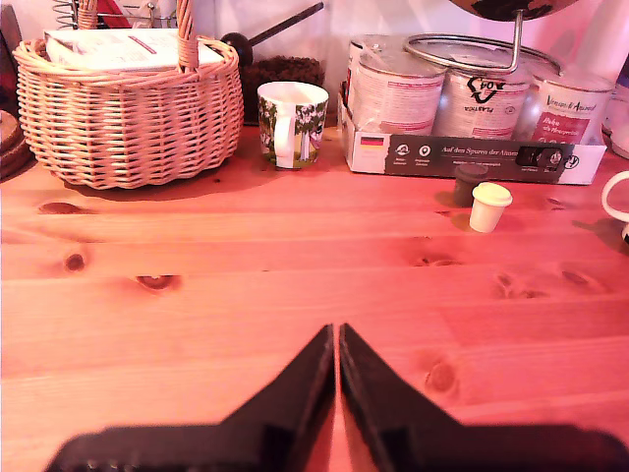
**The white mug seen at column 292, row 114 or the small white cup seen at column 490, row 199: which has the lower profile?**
The small white cup

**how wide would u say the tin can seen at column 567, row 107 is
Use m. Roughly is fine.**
0.09 m

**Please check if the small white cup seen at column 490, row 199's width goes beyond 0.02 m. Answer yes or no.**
Yes

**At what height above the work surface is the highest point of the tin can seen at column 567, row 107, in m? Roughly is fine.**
0.12 m

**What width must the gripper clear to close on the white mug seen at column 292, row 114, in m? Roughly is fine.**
0.07 m

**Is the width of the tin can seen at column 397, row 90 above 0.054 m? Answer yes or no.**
Yes

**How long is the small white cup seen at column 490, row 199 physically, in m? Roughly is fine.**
0.05 m

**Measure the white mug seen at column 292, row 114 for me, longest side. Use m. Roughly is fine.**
0.11 m

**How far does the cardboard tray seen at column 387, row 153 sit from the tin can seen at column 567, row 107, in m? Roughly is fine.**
0.21 m

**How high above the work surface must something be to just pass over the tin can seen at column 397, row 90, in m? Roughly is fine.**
0.12 m

